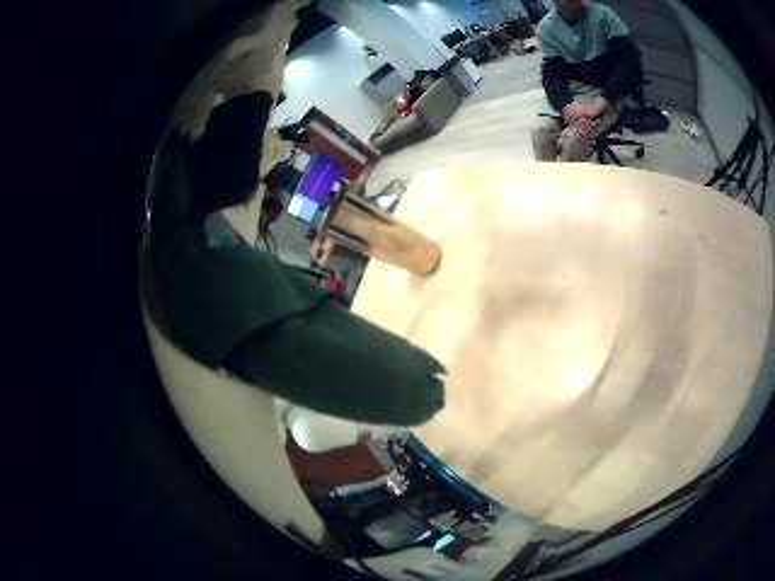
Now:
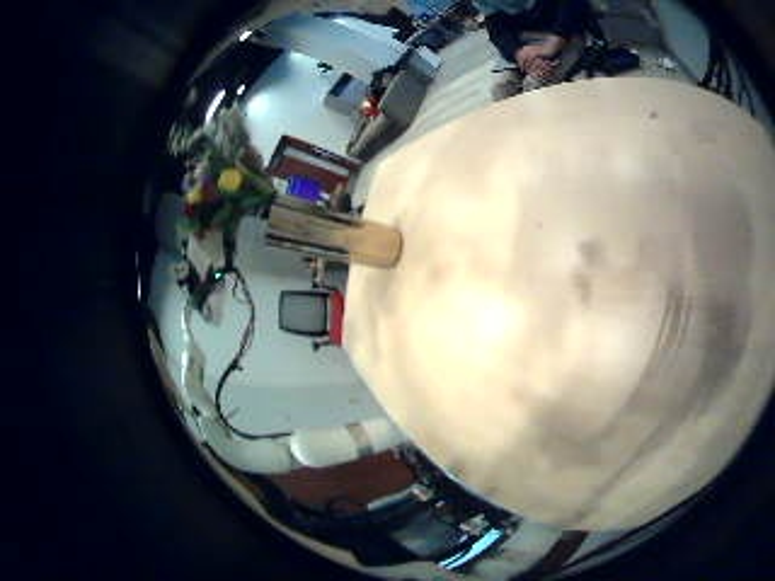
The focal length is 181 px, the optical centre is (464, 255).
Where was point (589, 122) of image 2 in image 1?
[613, 206]
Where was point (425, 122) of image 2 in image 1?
[452, 134]
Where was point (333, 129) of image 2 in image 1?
[362, 115]
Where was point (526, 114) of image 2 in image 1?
[568, 183]
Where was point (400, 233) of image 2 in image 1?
[441, 249]
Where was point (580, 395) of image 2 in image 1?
[570, 395]
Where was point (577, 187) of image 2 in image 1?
[593, 255]
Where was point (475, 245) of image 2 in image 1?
[511, 277]
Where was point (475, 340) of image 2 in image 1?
[499, 348]
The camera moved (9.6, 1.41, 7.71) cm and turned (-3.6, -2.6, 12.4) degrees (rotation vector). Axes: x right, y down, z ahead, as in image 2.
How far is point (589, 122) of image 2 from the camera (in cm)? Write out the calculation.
Same point in image 1: (613, 206)
Lens distortion: too large to triangulate
Depth ≈ 18.5 cm
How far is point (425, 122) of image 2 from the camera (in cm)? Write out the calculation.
Same point in image 1: (452, 134)
Lens distortion: too large to triangulate
Depth ≈ 206.0 cm
